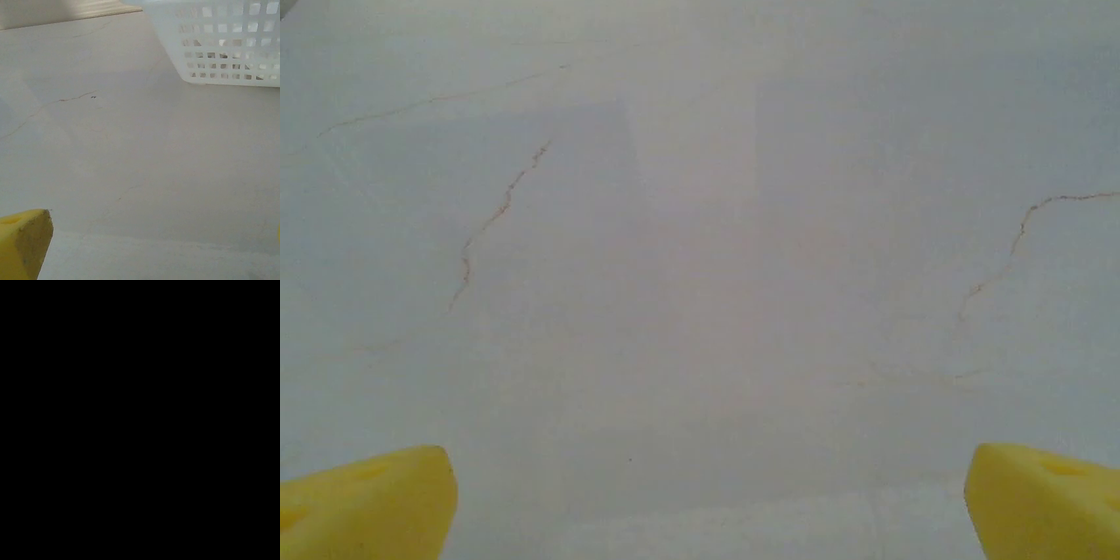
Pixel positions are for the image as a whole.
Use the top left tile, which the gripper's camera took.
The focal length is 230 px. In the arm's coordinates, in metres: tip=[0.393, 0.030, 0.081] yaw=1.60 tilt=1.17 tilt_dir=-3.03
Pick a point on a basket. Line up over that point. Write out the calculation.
Basket: pixel (256, 55)
Where the gripper would land: (183, 260)
Gap right in the picture ≈ 0.070 m
Gap up in the picture ≈ 0.132 m
Picture right, in the arm's axes = (cos(yaw), sin(yaw)) = (cos(1.60), sin(1.60)) = (-0.029, 1.000)
Picture up, in the arm's axes = (-sin(yaw), cos(yaw)) = (-1.000, -0.029)
Move = gap right × picture right + gap up × picture up = 0.070 × (-0.029, 1.000) + 0.132 × (-1.000, -0.029) = (-0.134, 0.066) m
Target = tip + move = (0.393, 0.030) + (-0.134, 0.066) = (0.259, 0.096) m
Length of the move = √((-0.134)² + 0.066²) = 0.149 m
Lined up to begin with (within 0.02 m)? 0.149 ≥ 0.02, so no
